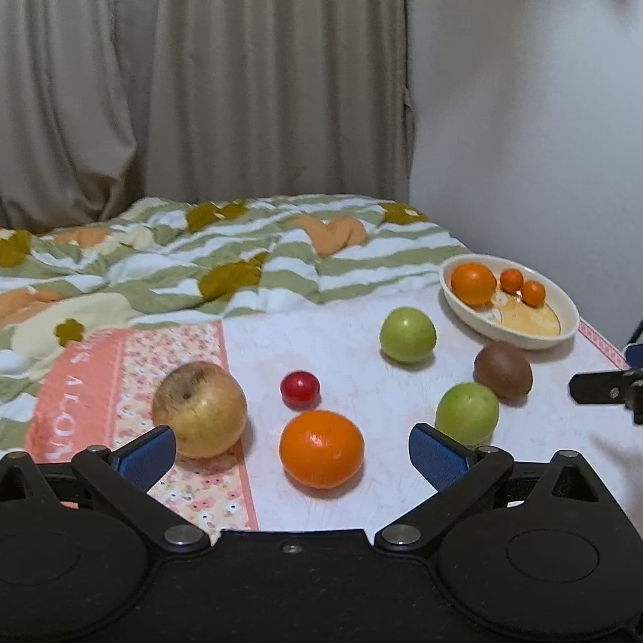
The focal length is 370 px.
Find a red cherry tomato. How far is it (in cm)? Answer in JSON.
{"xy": [299, 389], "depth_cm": 30.5}
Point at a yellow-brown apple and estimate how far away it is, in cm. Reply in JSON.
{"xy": [200, 408], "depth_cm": 24.0}
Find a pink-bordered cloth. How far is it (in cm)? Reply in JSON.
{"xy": [343, 342], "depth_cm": 38.5}
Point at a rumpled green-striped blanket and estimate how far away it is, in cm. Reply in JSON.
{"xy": [175, 257], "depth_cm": 95.9}
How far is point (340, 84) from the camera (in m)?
1.23
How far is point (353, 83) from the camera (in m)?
1.23
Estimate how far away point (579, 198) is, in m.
0.69
